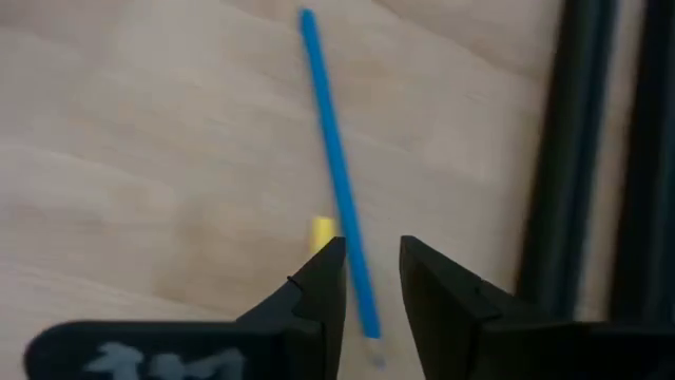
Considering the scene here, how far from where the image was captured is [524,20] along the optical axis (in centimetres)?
20.0

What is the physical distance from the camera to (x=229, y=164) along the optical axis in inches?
6.11

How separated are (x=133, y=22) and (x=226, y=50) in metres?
0.04

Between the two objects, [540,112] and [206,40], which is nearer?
[206,40]

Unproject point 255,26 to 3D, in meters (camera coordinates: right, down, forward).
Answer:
(-0.041, -0.081, 0.167)

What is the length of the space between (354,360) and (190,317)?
7.4 centimetres

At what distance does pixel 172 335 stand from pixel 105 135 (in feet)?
0.48

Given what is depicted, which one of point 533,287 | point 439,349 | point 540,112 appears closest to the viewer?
point 439,349

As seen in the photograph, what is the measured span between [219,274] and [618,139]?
23.2 cm

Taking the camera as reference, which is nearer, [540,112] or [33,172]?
[33,172]

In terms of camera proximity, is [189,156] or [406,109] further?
[406,109]

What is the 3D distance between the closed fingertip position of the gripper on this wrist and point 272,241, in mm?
61

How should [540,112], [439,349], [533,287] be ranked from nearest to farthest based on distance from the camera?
1. [439,349]
2. [533,287]
3. [540,112]

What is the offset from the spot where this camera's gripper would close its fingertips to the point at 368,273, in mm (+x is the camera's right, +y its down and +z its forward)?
(3, 20, 51)

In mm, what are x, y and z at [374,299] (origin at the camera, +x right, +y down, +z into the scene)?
(17, 50, 159)

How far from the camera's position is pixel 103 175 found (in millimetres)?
144

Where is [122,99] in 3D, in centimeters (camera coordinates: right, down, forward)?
(-9.6, -4.1, 15.0)

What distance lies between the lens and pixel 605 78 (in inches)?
7.49

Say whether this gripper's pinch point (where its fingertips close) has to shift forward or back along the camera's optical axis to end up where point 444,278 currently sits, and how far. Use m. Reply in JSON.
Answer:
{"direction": "back", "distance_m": 0.035}

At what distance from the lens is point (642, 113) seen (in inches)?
7.80

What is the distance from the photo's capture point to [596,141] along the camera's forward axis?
0.594 feet

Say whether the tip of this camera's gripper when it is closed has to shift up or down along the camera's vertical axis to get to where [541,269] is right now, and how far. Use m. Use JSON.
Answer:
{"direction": "down", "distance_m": 0.020}

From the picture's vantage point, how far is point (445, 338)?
0.07 metres

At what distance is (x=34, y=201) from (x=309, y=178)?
11.4 centimetres

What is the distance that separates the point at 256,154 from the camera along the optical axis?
0.16m

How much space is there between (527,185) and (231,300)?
0.531ft

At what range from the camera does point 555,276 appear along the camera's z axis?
16.3 cm
